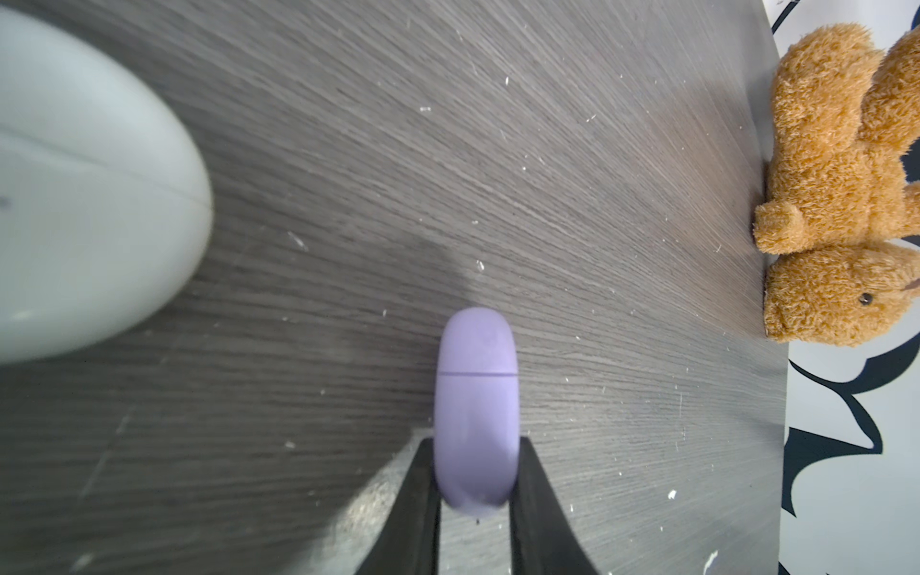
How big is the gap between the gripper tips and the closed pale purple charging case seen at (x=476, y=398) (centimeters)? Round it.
Close to 4 cm.

